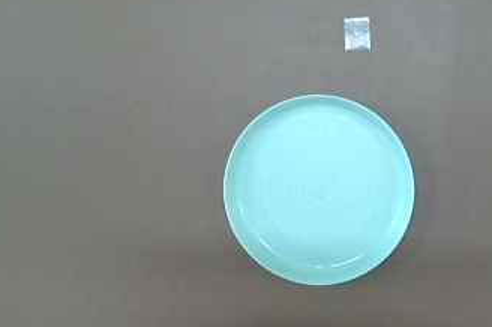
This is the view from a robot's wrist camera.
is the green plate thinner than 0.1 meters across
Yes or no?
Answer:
No
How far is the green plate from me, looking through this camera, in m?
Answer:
0.569 meters
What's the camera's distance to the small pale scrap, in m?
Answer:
0.545 meters
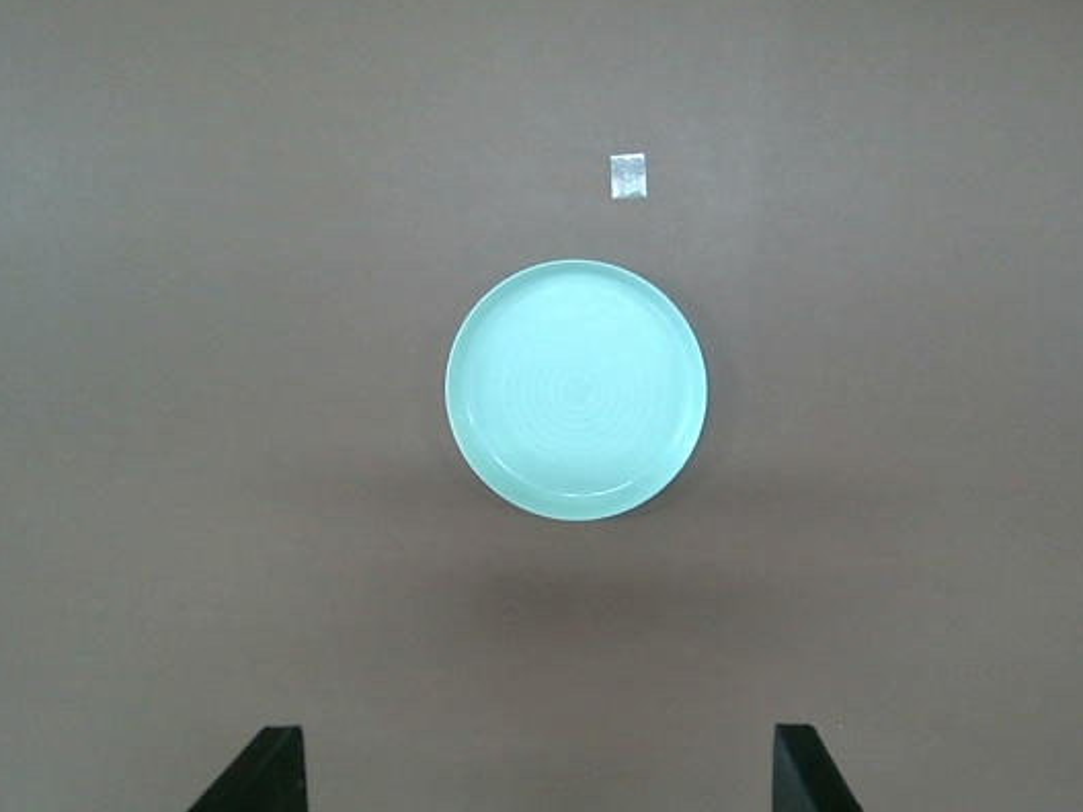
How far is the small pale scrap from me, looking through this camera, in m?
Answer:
0.543 meters
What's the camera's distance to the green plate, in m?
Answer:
0.567 meters
